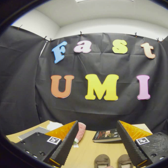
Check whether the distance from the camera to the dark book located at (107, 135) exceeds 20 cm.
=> Yes.
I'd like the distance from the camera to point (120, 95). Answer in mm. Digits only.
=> 733
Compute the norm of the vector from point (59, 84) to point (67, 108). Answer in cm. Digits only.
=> 34.9
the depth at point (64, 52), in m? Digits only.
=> 1.003
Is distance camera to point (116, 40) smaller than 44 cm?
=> No.
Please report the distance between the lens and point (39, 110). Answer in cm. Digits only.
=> 99.8
